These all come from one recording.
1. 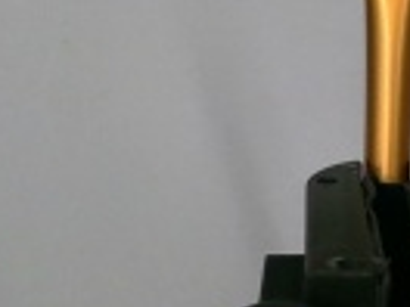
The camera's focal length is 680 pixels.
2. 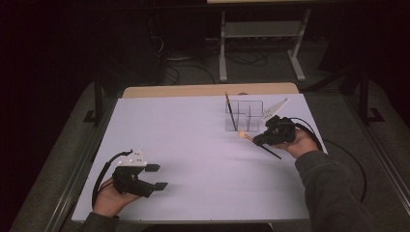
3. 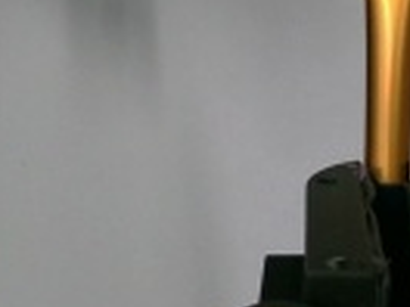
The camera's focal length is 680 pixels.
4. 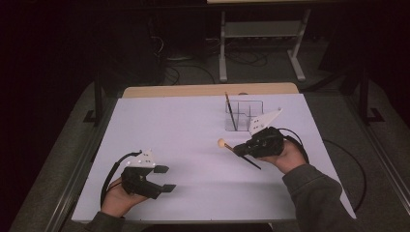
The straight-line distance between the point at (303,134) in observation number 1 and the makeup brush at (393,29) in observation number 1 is 4.0 inches.
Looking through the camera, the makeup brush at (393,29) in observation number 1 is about 3.2 inches away.
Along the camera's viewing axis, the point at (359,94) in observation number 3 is 10.0 inches out.
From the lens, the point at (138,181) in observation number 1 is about 7.5 inches away.
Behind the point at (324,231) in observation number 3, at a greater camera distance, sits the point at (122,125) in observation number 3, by 7.5 inches.
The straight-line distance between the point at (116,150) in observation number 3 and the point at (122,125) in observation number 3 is 0.4 inches.
